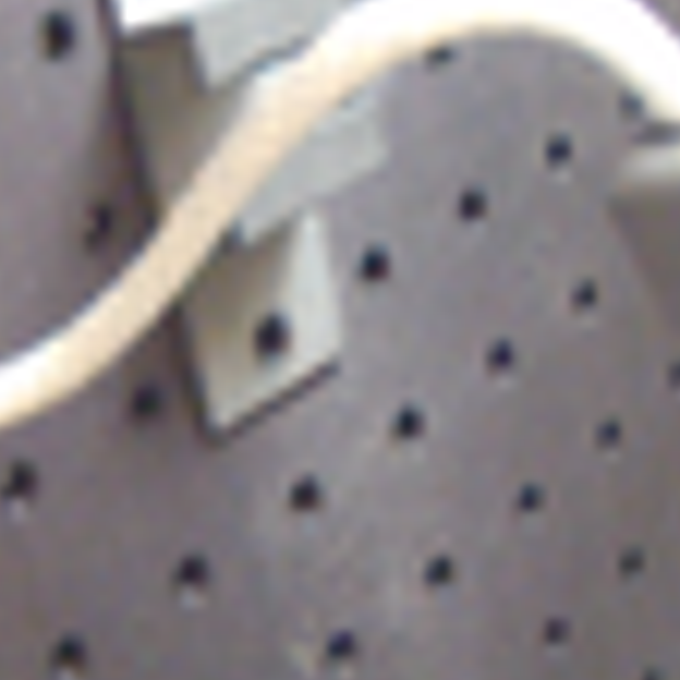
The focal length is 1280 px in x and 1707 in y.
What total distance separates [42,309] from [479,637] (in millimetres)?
107

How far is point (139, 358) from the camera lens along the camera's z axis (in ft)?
0.70

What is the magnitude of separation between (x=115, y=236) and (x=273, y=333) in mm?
33

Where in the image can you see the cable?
(285,115)

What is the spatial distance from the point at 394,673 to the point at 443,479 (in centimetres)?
3.0

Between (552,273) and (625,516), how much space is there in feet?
0.16

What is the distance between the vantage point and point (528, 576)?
26.4 centimetres

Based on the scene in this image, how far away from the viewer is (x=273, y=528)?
22.9 centimetres

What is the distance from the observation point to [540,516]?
26.5cm

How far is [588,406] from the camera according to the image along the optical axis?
27.0cm

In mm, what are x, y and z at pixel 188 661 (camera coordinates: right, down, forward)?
(-27, 43, 221)

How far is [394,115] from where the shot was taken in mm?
237

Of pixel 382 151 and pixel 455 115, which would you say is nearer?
pixel 382 151

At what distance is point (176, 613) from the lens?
219 millimetres

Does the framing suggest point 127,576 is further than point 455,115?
No

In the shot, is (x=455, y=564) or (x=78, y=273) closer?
(x=78, y=273)

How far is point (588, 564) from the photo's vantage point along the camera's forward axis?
27.4cm

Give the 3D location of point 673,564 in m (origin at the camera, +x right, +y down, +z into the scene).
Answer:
(0.077, 0.040, 0.290)
